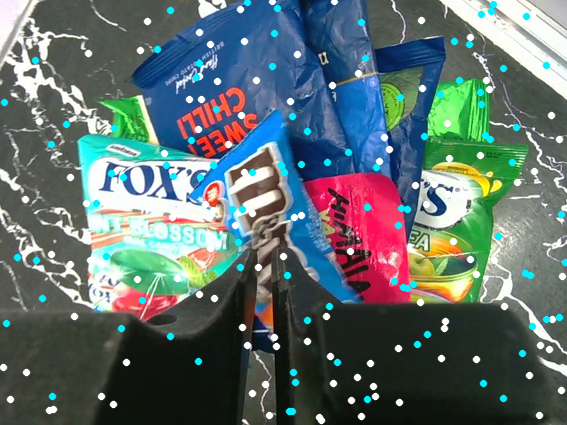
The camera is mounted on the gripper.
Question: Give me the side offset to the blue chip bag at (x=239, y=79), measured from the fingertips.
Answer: left: 0.014 metres

